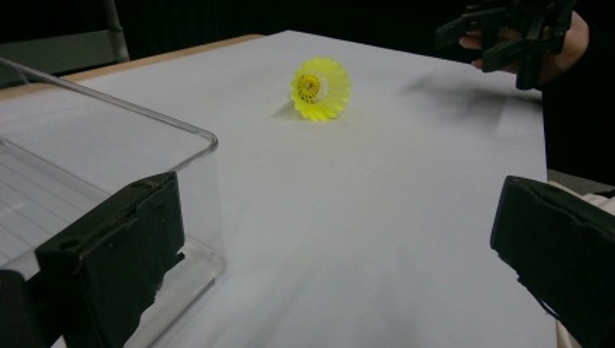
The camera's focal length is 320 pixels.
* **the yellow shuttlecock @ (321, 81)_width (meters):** 0.062
